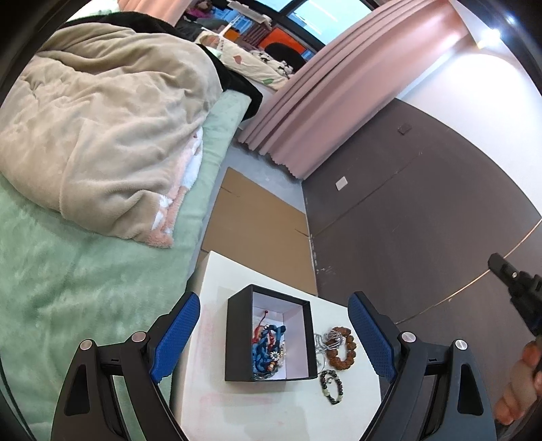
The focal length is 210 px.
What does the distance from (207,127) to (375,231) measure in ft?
2.98

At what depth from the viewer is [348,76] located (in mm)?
1082

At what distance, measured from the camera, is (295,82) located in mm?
1127

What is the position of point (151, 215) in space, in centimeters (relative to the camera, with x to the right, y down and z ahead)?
(-15.3, -2.6, 23.3)

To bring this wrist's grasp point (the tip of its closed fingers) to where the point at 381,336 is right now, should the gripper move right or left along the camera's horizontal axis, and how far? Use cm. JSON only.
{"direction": "right", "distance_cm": 4.5}

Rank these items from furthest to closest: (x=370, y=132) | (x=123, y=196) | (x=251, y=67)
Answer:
(x=370, y=132) → (x=251, y=67) → (x=123, y=196)

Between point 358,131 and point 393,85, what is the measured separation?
516 mm

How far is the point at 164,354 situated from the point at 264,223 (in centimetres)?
113.3

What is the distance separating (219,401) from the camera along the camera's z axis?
0.18 m

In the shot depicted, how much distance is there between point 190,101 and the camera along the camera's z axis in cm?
38.6

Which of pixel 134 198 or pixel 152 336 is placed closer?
pixel 152 336

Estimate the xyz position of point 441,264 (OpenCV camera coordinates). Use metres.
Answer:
(0.675, 0.112, 0.627)

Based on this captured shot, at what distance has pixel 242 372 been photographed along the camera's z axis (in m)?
0.18

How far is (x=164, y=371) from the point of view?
60 mm

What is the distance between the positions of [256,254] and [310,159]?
1.00 meters

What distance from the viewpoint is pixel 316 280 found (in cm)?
119.8

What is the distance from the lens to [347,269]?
1.05 metres

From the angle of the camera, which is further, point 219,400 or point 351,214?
point 351,214

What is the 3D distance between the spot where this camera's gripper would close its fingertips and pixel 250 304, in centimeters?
10.7

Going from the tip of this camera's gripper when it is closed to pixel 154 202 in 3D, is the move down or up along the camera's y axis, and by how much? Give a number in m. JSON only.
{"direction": "up", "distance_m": 0.079}

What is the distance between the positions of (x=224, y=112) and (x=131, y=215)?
60.6 cm

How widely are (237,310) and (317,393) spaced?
0.678 feet

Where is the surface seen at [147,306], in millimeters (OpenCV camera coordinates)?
(-144, 82, 200)

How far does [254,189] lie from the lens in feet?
4.35

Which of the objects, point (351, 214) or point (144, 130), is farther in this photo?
point (351, 214)

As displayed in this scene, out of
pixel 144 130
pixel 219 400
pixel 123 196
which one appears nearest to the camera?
pixel 219 400

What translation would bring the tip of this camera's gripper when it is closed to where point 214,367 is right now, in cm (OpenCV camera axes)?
(-6.9, 12.1, 7.5)
